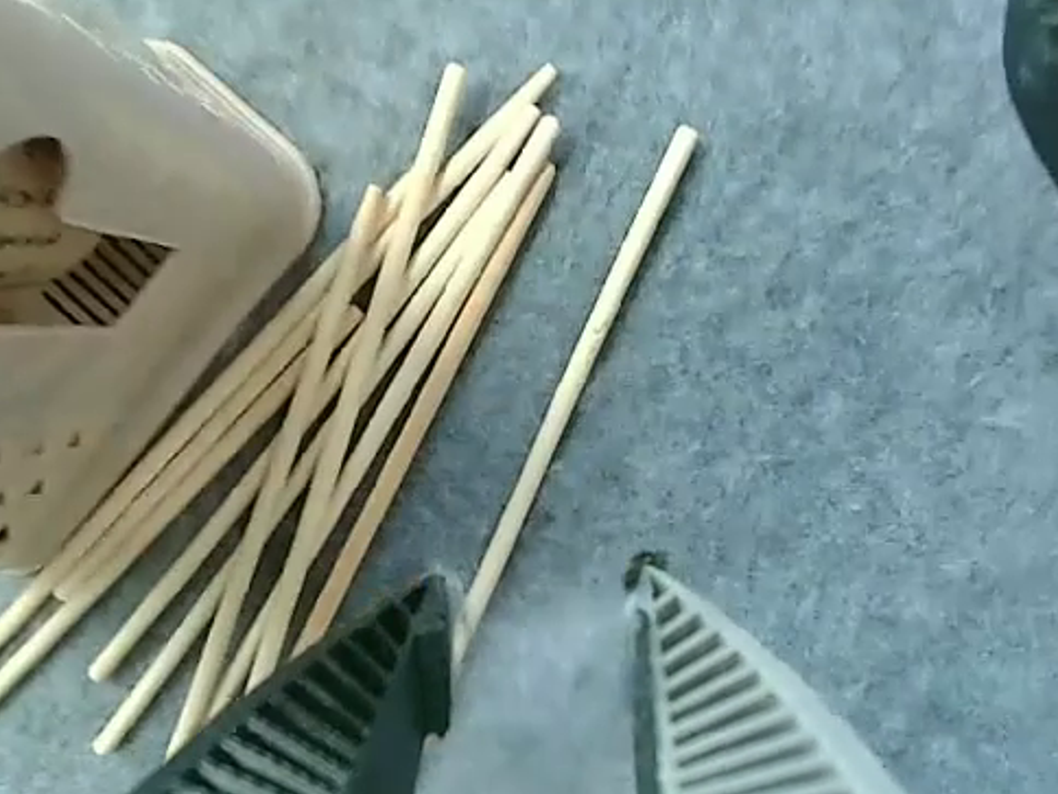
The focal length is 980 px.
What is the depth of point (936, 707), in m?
0.242
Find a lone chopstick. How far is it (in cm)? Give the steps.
Position in the image: (584, 366)
Edge pixels: (465, 621), (689, 127)
Size in pixels = √((689 - 465)² + (621 - 127)²) = 542 px
Actual size ≈ 13.4 cm
Depth = focal length · actual size / size in pixels = 980 · 13.4 / 542 = 24.2 cm
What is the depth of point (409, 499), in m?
0.257
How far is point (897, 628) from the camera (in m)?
0.242
